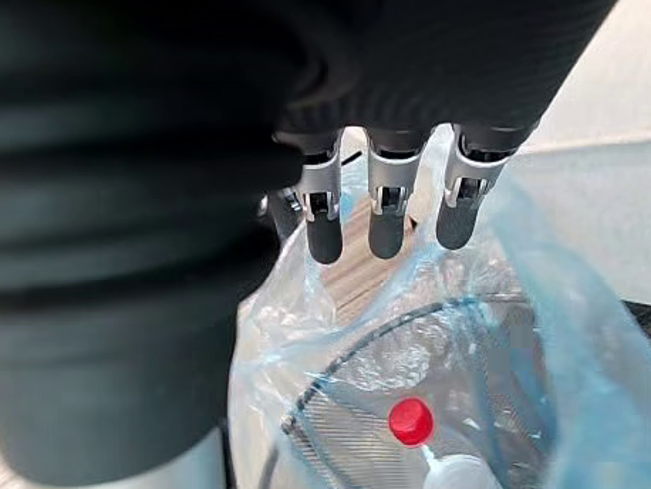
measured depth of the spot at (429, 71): 7.1 centimeters.
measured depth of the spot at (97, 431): 5.7 centimeters.
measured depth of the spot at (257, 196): 6.3 centimeters.
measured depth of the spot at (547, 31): 6.7 centimeters.
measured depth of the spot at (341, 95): 7.7 centimeters.
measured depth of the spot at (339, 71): 6.8 centimeters.
